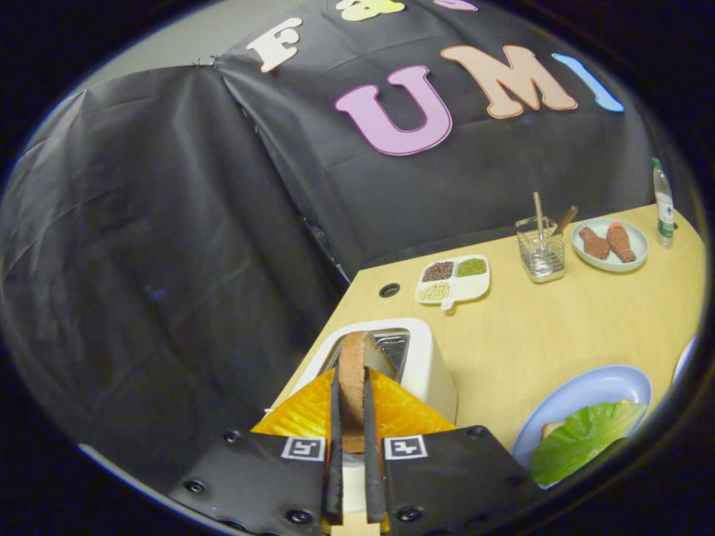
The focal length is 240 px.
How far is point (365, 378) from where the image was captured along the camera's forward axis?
121mm

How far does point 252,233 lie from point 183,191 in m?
0.282

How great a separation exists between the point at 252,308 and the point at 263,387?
28.5 cm

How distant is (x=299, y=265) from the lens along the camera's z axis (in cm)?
83.3

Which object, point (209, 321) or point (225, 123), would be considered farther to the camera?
point (225, 123)

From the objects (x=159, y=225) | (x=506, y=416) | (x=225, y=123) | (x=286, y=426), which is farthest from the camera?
(x=225, y=123)

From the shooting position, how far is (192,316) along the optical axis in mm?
532

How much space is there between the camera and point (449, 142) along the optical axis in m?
0.606

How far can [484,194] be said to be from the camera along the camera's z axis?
25.88 inches

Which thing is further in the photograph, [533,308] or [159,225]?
[159,225]

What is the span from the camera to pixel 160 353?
0.430 m

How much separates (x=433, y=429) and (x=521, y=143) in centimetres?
80.3

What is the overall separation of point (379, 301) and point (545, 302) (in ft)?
1.230

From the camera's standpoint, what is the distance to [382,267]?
74.5 centimetres

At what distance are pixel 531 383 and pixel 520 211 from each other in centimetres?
62.7

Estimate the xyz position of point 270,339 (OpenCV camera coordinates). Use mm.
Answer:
(-269, 253, 692)

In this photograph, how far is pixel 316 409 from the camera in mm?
92

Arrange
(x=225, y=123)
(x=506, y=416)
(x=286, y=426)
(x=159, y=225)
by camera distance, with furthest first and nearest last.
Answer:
(x=225, y=123) → (x=159, y=225) → (x=506, y=416) → (x=286, y=426)

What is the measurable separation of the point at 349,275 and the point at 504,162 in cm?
75.2

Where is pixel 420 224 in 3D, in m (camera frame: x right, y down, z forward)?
(0.214, -0.171, 0.801)

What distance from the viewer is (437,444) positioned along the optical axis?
0.058 meters

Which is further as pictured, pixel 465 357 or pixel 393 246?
pixel 393 246

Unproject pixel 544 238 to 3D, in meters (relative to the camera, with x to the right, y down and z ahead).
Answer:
(0.346, -0.067, 0.351)
